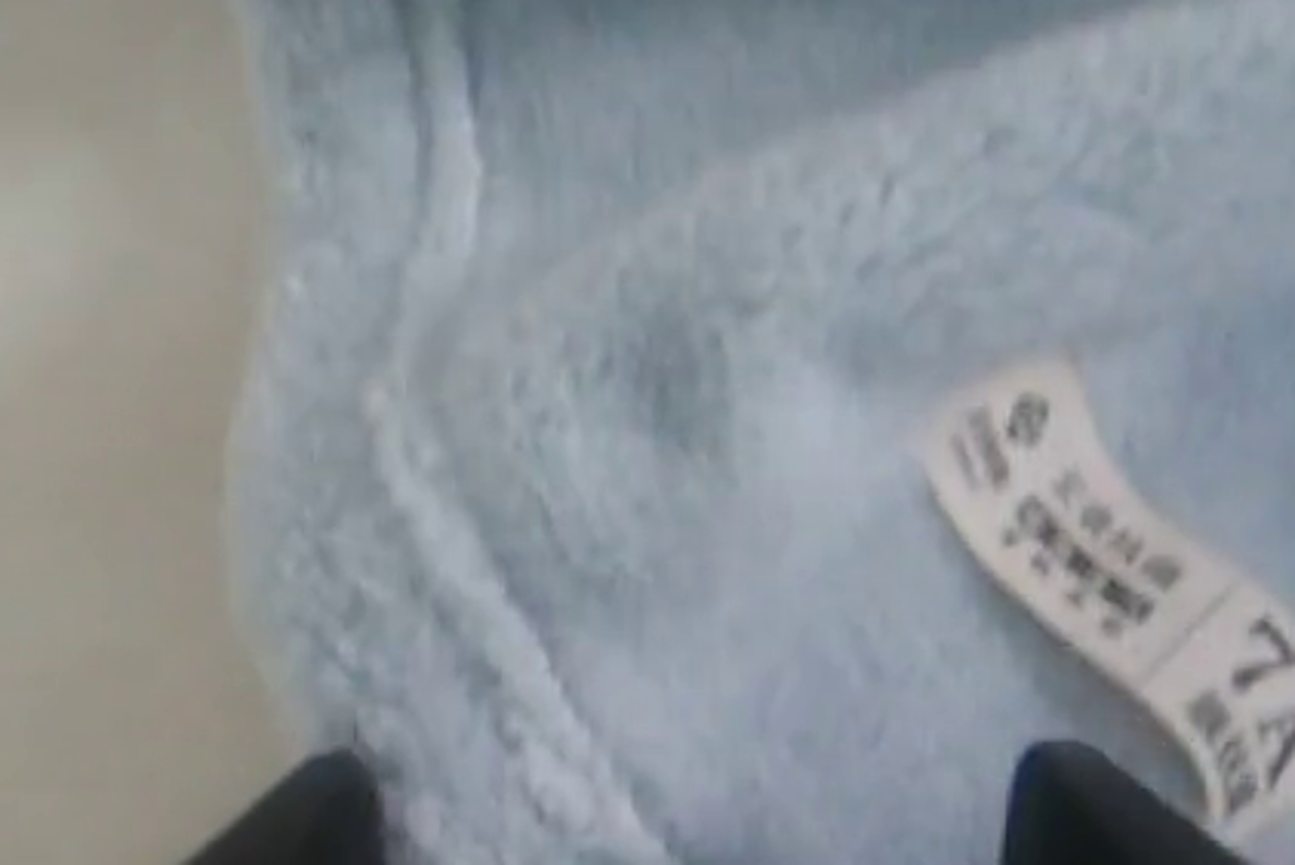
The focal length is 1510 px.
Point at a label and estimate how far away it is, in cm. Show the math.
Location: (1222, 663)
Edge pixels: (1075, 648), (1195, 543)
Size in pixels = √((1195 - 1075)² + (648 - 543)²) = 159 px
Real size ≈ 1.9 cm
Distance = focal length · real size / size in pixels = 1510 · 1.9 / 159 = 18.0 cm
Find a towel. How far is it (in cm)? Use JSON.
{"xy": [687, 164], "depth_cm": 16.3}
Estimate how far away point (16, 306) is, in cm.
16.3
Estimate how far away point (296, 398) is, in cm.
16.3
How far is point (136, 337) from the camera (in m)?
0.165
